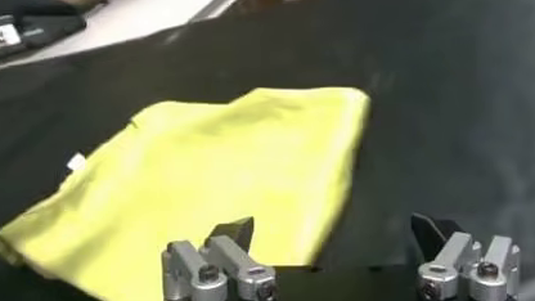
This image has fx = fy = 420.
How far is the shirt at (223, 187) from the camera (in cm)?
31.5
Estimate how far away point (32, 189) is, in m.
0.495
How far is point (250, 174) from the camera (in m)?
0.312
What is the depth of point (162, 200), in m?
0.330
